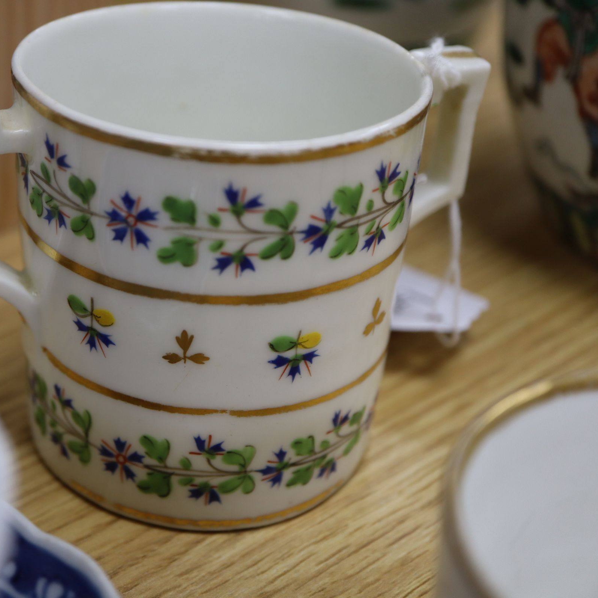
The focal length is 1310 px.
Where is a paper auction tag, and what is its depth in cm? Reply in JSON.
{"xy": [432, 304], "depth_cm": 33.6}
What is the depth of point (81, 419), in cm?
27.1
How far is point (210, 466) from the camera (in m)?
0.267
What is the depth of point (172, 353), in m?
0.252
